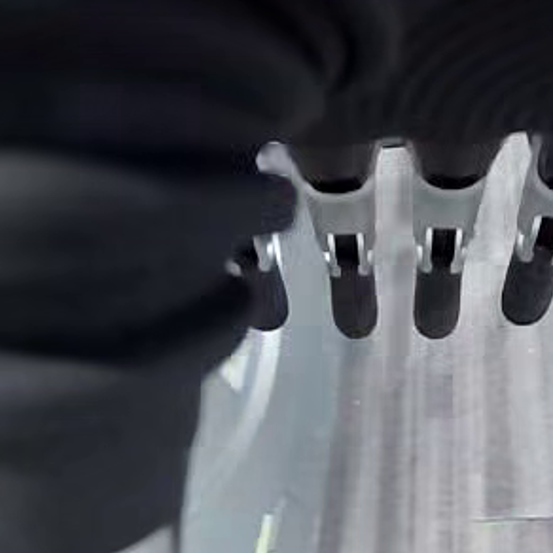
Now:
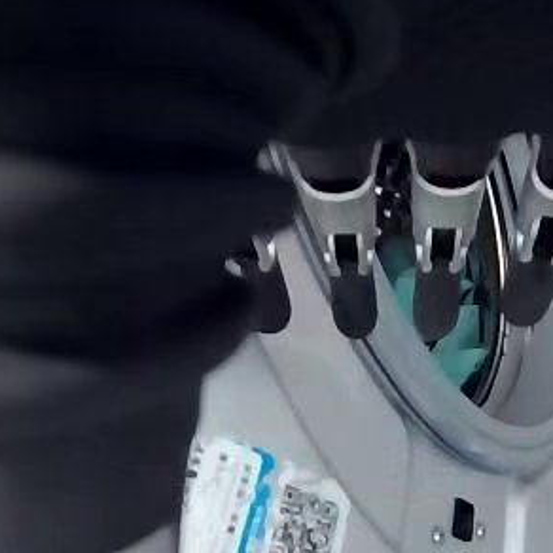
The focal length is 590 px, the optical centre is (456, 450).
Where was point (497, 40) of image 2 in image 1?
on the gripper
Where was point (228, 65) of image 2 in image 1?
on the gripper
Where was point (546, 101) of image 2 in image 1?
on the gripper
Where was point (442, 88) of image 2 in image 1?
on the gripper
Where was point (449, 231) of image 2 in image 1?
on the gripper
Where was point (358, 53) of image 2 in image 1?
on the gripper
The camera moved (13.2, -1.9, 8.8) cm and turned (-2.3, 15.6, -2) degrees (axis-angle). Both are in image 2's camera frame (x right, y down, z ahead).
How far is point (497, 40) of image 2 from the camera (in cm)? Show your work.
In image 1: it moves with the camera, so can't triangulate
Depth by eye ≈ 5.9 cm
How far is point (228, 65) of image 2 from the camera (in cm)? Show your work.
In image 1: it moves with the camera, so can't triangulate
Depth by eye ≈ 7.3 cm
